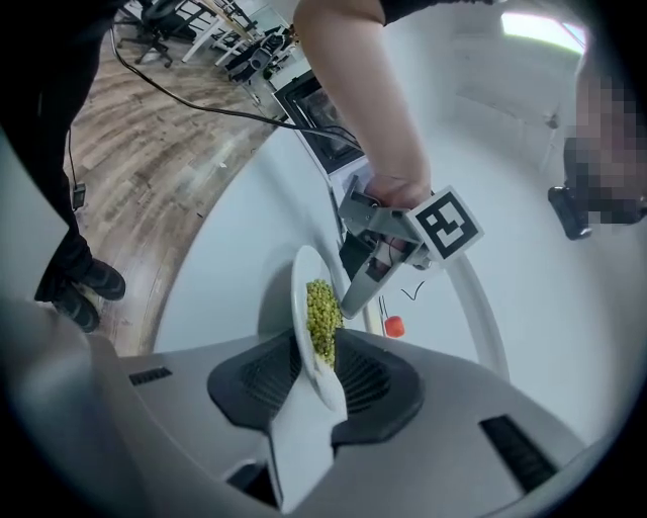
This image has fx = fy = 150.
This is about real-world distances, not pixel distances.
d(the point at (x=427, y=197), the point at (x=372, y=123)): 4 inches
the point at (x=398, y=332) observed depth: 19 inches
the point at (x=242, y=283) distance from lens: 4 inches
camera depth of the point at (x=427, y=197): 6 inches
the point at (x=213, y=236) z-depth: 3 inches
